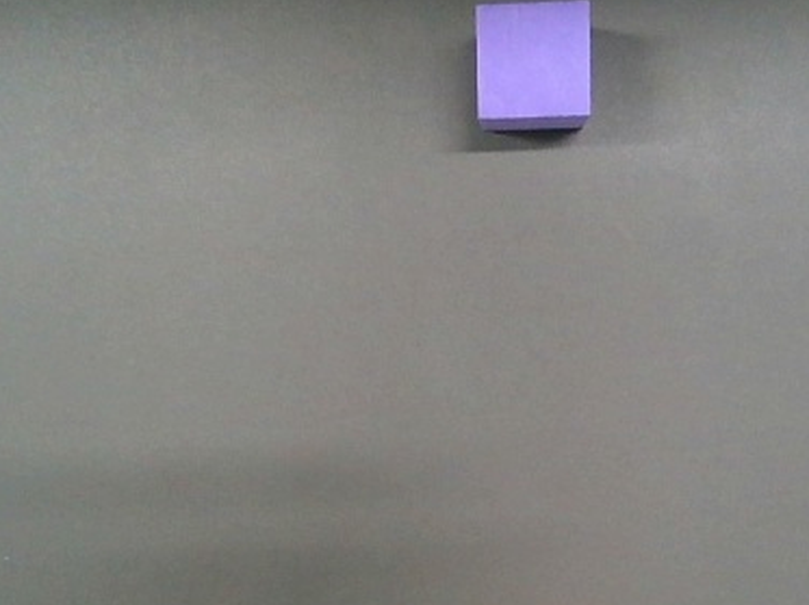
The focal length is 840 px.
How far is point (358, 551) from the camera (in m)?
0.561
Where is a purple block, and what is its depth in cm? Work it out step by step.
Position in the image: (532, 44)
Endpoints: (478, 65), (588, 65)
Span in pixels = 588 - 478 = 110 px
Real span ≈ 5.9 cm
Depth = focal length · real span / span in pixels = 840 · 5.9 / 110 = 45.1 cm
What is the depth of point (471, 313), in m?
0.529
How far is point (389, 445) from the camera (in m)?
0.547
